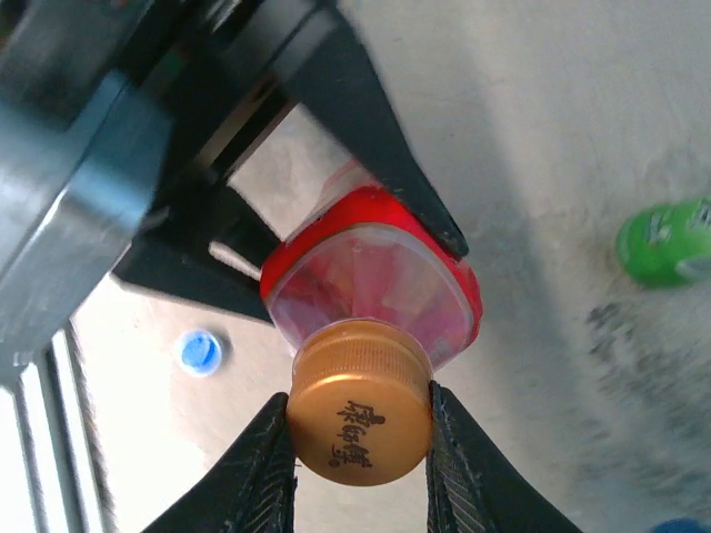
Please compute the straight-line distance between pixel (242, 400) and the round orange plastic screw cap at (362, 416). A rough figure will do.
Answer:
Around 0.25 m.
Using depth, how far is pixel (204, 34) from pixel (352, 275)? A rough figure will do.
Answer:
Around 0.07 m.
Depth of the round orange plastic screw cap at (362, 416) from the viewer? A rough figure will do.
Answer:
Around 0.08 m.
Tell me the distance from the viewpoint to pixel (352, 275). A rough figure will do.
Answer:
Around 0.11 m.
In this picture, how far from the camera is pixel (643, 133)? A rough figure will do.
Answer:
Around 0.38 m.
How far from the camera would you say pixel (128, 106) is? A rough figure will do.
Answer:
Around 0.07 m.
which is deeper pixel (204, 34) or pixel (279, 359)
Answer:
Pixel (279, 359).
Depth of pixel (510, 324) from the viewer? A rough figure will do.
Answer:
Around 0.34 m.
